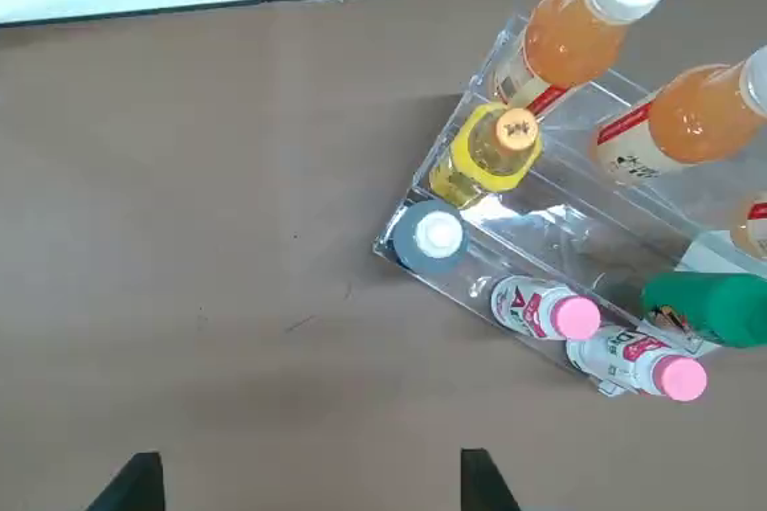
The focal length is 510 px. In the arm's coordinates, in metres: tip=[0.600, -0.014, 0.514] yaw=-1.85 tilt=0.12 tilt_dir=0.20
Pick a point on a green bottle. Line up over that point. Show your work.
Green bottle: pixel (712, 306)
Where the gripper would land: (362, 313)
Gap right in the picture ≈ 0.307 m
Gap up in the picture ≈ 0.021 m
Picture right, in the arm's axes = (cos(yaw), sin(yaw)) = (cos(-1.85), sin(-1.85)) = (-0.276, -0.961)
Picture up, in the arm's axes = (-sin(yaw), cos(yaw)) = (0.961, -0.276)
Move = gap right × picture right + gap up × picture up = 0.307 × (-0.276, -0.961) + 0.021 × (0.961, -0.276) = (-0.065, -0.301) m
Target = tip + move = (0.600, -0.014) + (-0.065, -0.301) = (0.535, -0.315) m
Length of the move = √((-0.065)² + (-0.301)²) = 0.308 m
Lined up before moving (within 0.02 m)? 0.308 ≥ 0.02, so no
